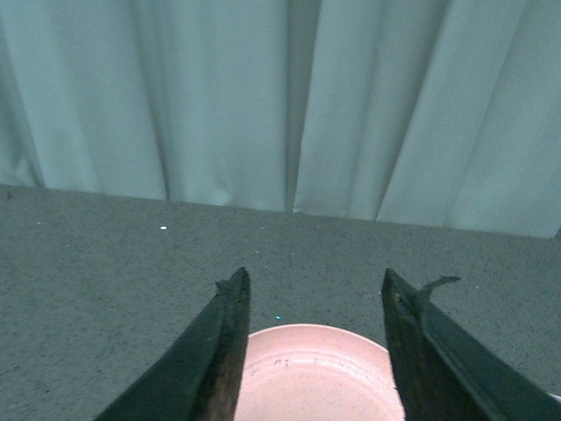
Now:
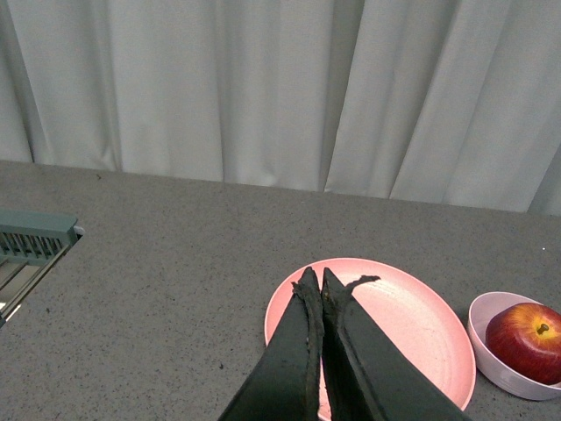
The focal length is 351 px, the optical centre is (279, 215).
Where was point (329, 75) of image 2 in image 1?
[289, 62]
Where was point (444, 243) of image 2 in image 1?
[446, 288]
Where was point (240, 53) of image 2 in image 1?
[168, 33]
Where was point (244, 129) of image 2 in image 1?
[184, 134]
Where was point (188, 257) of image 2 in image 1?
[88, 316]
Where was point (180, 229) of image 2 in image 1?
[90, 271]
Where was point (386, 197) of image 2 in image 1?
[371, 219]
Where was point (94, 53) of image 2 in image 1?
out of view
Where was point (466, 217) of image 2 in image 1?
[476, 246]
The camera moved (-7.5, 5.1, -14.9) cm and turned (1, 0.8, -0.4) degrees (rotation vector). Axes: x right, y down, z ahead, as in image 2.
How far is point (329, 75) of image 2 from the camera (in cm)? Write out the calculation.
In image 1: (289, 62)
Lens distortion: small
Without the rotation = (289, 62) rotated by (-1, -0.8, 0.4) degrees = (285, 69)
Parallax in x = 285 − 329 = -44 px
Pixels from centre = 285 − 279 = 6 px
Depth = (focal length × move right − pixels from centre × move ahead) ÷ parallax = (351 × (-7.5) − 6 × (-14.9)) ÷ (-44) = (-2632.5 − (-89.4)) ÷ (-44) = -2543.1 ÷ (-44) = 57.8 cm
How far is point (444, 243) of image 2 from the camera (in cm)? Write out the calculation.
In image 1: (446, 288)
Lens distortion: small
Without the rotation = (446, 288) rotated by (-1, -0.8, 0.4) degrees = (440, 295)
Parallax in y = 295 − 243 = 52 px
Pixels from centre = 295 − 215 = 80 px
Depth = (focal length × move down − pixels from centre × move ahead) ÷ parallax = (351 × 5.1 − 80 × (-14.9)) ÷ 52 = (1790.1 − (-1192)) ÷ 52 = 2982.1 ÷ 52 = 57.3 cm
